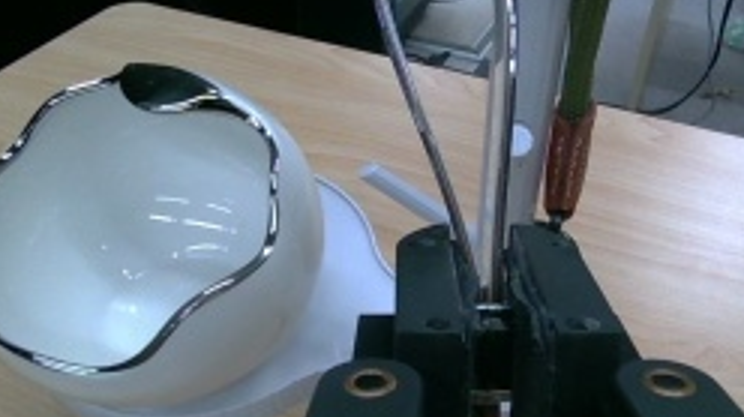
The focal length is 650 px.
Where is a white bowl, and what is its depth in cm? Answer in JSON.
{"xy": [139, 220], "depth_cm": 29.4}
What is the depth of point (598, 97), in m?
1.676
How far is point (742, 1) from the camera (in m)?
2.081
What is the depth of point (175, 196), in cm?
29.1
